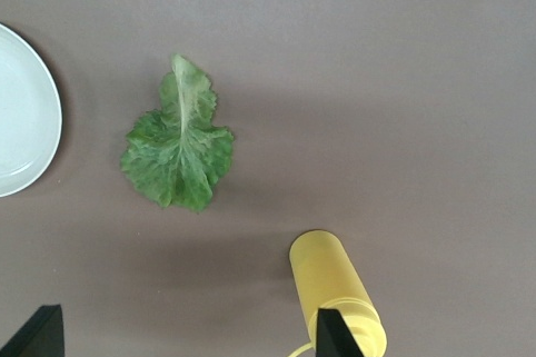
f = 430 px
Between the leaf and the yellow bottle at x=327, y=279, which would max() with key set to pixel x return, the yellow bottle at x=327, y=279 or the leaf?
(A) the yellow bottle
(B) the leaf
A
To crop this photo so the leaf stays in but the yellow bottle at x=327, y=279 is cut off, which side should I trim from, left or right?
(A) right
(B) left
A
